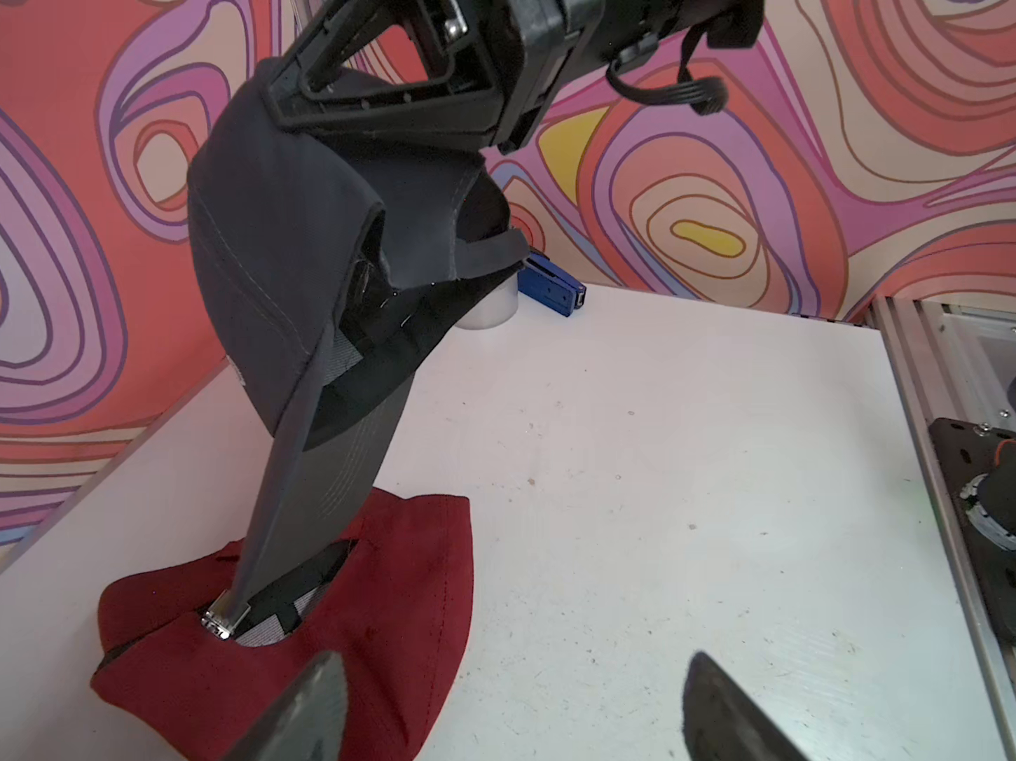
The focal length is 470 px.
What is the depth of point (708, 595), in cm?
34.3
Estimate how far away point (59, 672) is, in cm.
32.7
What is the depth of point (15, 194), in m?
0.380
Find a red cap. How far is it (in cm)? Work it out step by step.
Location: (390, 617)
Edge pixels: (99, 627), (459, 663)
Size in pixels = √((459 - 99)² + (663 - 627)²) = 362 px
Physical size ≈ 21.3 cm
Distance from the camera = focal length · physical size / size in pixels = 470 · 21.3 / 362 = 27.7 cm
